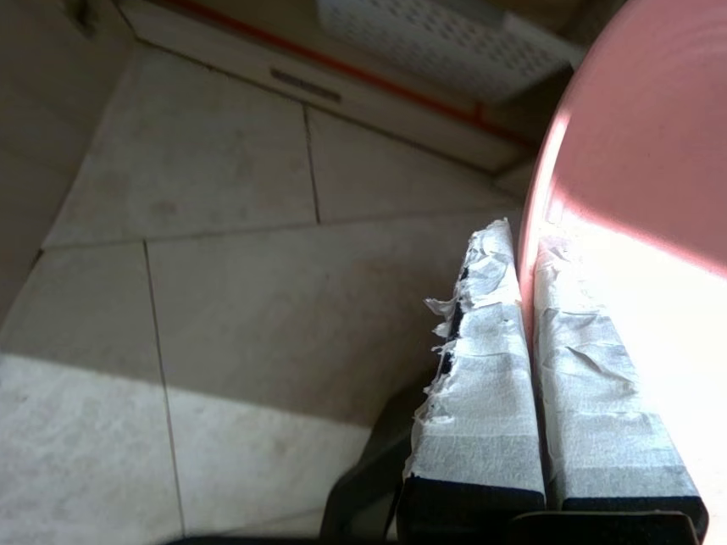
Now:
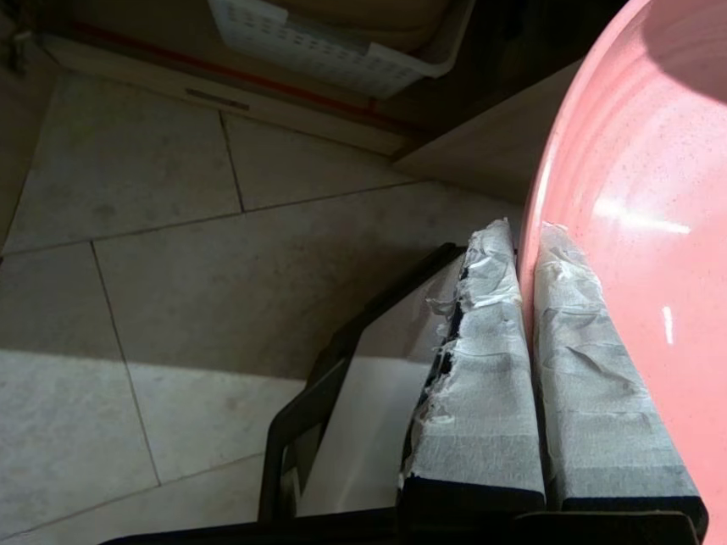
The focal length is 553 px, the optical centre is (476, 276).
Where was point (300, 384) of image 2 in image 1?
[364, 432]
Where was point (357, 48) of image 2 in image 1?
[488, 21]
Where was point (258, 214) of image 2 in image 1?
[334, 227]
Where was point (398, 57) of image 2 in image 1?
[537, 34]
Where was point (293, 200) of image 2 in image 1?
[375, 214]
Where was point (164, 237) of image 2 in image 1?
[226, 244]
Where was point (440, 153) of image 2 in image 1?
hidden
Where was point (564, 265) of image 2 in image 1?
moved
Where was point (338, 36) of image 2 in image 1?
[467, 8]
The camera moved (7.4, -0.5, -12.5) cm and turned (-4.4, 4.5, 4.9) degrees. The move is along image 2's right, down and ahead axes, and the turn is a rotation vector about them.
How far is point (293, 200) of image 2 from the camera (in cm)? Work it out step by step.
In image 1: (375, 214)
Lens distortion: small
With the camera's turn undone = (375, 214) rotated by (4.4, -4.5, -4.9) degrees = (321, 180)
Shift in x = 321 - 293 = 28 px
Pixels from centre = 321 - 476 = -155 px
Depth = (focal length * move right - pixels from centre * move ahead) / shift = (553 * 7.4 - (-155) * (-12.5)) / 28 = (4092.2 - 1937.5) / 28 = 2154.7 / 28 = 77.0 cm
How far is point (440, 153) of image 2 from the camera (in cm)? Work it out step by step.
In image 1: hidden, so can't triangulate
Depth ~ 64.6 cm
